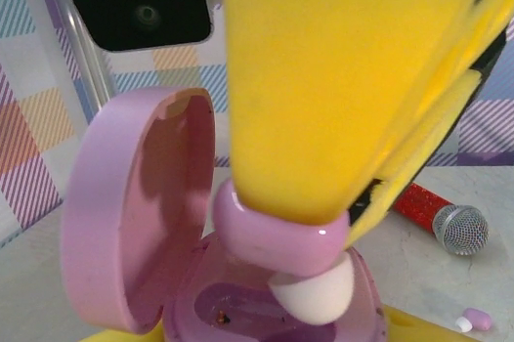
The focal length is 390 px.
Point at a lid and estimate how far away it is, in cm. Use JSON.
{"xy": [136, 203], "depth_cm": 7.2}
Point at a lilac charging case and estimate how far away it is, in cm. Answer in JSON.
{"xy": [138, 265], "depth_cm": 7.4}
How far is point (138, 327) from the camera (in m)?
0.06
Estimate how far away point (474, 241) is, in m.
0.38
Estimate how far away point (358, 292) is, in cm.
7.4
